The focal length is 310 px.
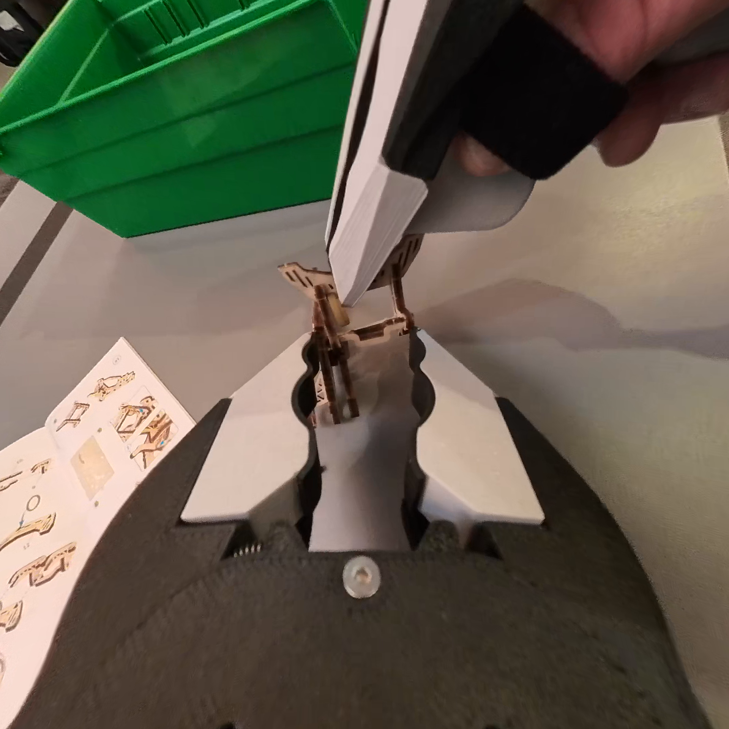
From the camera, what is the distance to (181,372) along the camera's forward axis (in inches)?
8.48

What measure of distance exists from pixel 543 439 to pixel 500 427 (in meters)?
0.010

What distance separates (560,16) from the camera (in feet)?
0.197

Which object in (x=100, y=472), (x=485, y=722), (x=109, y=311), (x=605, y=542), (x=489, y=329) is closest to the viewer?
(x=485, y=722)

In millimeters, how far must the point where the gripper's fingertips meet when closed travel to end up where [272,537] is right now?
107

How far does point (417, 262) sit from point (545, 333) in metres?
0.083

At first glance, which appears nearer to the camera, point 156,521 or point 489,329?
point 156,521

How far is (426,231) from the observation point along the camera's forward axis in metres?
0.102

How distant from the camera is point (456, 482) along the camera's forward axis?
68 millimetres

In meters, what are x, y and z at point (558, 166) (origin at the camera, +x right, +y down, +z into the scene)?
(0.050, -0.051, 0.078)

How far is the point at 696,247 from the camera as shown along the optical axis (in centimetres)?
14.3

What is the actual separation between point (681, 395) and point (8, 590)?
1.163 ft

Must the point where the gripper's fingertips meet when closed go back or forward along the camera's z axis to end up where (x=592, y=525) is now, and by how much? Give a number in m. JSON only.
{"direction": "back", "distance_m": 0.092}

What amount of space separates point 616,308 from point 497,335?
0.053 metres

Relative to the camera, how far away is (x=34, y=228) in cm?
37.2

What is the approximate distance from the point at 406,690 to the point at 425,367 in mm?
79

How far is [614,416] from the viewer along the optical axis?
0.130 m

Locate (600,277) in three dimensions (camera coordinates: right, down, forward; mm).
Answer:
(117, -43, 152)

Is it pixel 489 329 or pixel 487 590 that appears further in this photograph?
pixel 489 329

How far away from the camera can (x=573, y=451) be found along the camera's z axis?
0.427 ft

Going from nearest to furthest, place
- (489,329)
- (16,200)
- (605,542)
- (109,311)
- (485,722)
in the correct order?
1. (485,722)
2. (605,542)
3. (489,329)
4. (109,311)
5. (16,200)

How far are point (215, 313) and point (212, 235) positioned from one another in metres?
0.082

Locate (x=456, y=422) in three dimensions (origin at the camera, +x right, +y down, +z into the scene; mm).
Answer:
(25, 16, 84)

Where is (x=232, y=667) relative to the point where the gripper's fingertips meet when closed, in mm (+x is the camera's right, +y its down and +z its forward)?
(-18, 56, -111)

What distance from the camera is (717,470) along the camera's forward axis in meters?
0.114

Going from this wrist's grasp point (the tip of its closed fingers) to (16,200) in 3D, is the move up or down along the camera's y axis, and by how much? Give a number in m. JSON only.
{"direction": "up", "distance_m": 0.210}
